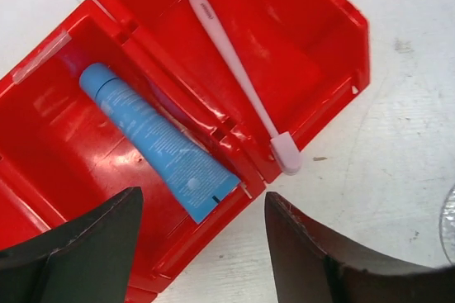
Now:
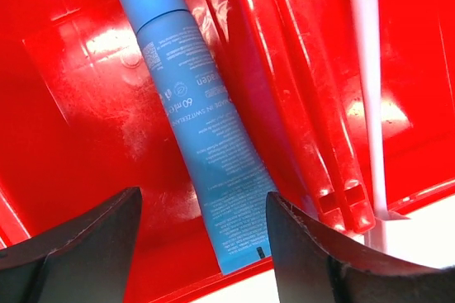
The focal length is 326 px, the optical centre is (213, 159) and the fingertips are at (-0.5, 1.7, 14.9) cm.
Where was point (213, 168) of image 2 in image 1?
[162, 154]
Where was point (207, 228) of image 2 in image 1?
[175, 196]
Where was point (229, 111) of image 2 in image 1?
[160, 119]
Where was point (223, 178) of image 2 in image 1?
[170, 158]
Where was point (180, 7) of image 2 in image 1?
[113, 77]
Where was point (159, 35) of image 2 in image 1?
[105, 94]
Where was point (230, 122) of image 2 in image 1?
[162, 124]
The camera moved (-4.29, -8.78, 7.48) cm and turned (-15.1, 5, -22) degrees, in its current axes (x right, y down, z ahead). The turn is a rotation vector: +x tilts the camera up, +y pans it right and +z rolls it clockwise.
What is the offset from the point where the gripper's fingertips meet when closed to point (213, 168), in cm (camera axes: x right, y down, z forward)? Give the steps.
Match in image 1: (162, 154)
Lens distortion: small
With the camera's turn undone = (162, 154) rotated by (15.1, -5, 22) degrees = (153, 41)
Parallax in y = 41 - 168 = -127 px
Pixels from centre = 41 - 159 = -118 px
Depth = (focal length · move down - pixels from centre · move ahead) / parallax = (326 · (-8.78) - (-118) · 7.48) / (-127) = (-2862.28 - (-882.64)) / (-127) = -1979.64 / (-127) = 15.6 cm
Right of the camera = (x - centre x) · depth / focal length = (213 - 213) · 15.6 / 326 = 0.0 cm
Down from the camera = (y - centre y) · depth / focal length = (168 - 159) · 15.6 / 326 = 0.4 cm
From the fingertips = (right, down, depth) - fingertips = (0.0, 0.4, 15.6) - (-0.5, 1.7, 14.9) = (0.5, -1.3, 0.7) cm
Between the fingers? maybe
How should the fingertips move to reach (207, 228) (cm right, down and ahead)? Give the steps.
Match in image 1: (175, 196)
Lens distortion: small
With the camera's turn undone = (175, 196) rotated by (15.1, -5, 22) degrees = (151, 88)
Parallax in y = 88 - 228 = -140 px
Pixels from centre = 88 - 159 = -71 px
Depth = (focal length · move down - pixels from centre · move ahead) / parallax = (326 · (-8.78) - (-71) · 7.48) / (-140) = (-2862.28 - (-531.08)) / (-140) = -2331.2 / (-140) = 16.7 cm
Right of the camera = (x - centre x) · depth / focal length = (207 - 213) · 16.7 / 326 = -0.3 cm
Down from the camera = (y - centre y) · depth / focal length = (228 - 159) · 16.7 / 326 = 3.5 cm
From the fingertips = (right, down, depth) - fingertips = (-0.3, 3.5, 16.7) - (-0.5, 1.7, 14.9) = (0.2, 1.8, 1.8) cm
Between the fingers? no
